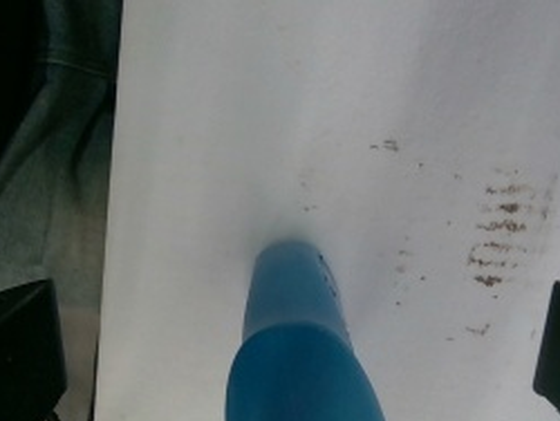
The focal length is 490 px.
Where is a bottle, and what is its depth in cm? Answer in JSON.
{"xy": [312, 393], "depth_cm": 14.5}
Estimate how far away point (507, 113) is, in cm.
27.5
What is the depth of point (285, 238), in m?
0.299
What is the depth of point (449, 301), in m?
0.303
